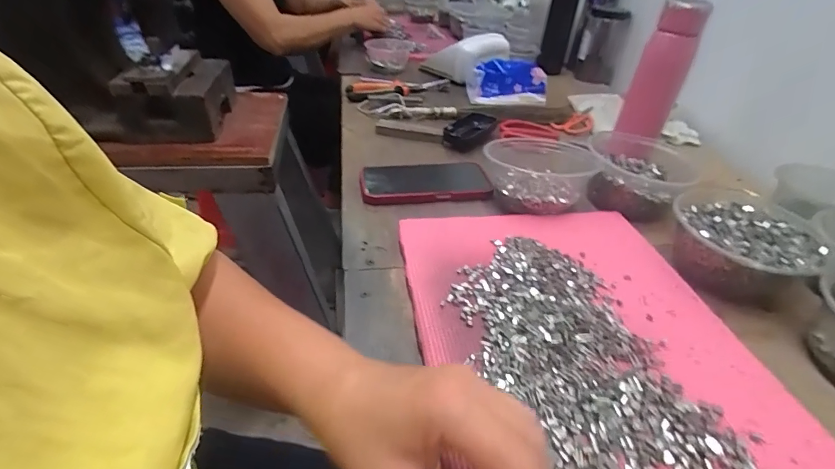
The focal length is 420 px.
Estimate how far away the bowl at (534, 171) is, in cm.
52.1
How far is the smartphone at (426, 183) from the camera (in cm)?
54.5
